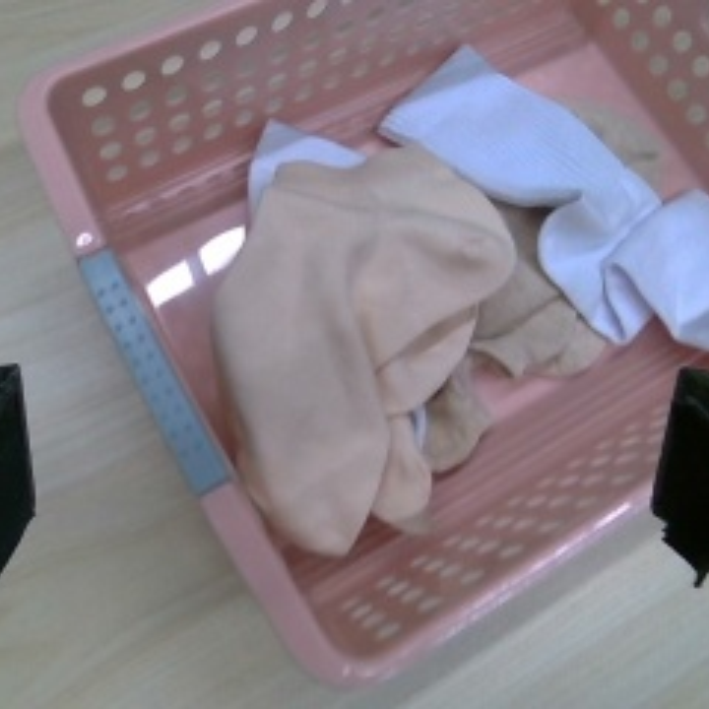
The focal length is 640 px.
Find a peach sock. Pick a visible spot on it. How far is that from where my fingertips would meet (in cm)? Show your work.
Where the fingertips would meet: pixel (338, 397), depth ~ 11.4 cm
Peach sock: pixel (353, 323), depth ~ 22.7 cm
Ahead = object depth - fingertip depth = 22.7 - 11.4 = 11.3 cm
Right of the fingertips ~ 1.5 cm
Down from the fingertips ~ -1.9 cm
Total distance = sqrt(ahead**2 + right**2 + down**2) = sqrt(11.3**2 + 1.5**2 + (-1.9)**2) = 11.6 cm
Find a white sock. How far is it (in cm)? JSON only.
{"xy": [601, 223], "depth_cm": 26.8}
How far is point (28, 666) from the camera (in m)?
0.239
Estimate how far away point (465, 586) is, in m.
0.188
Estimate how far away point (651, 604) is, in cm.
26.6
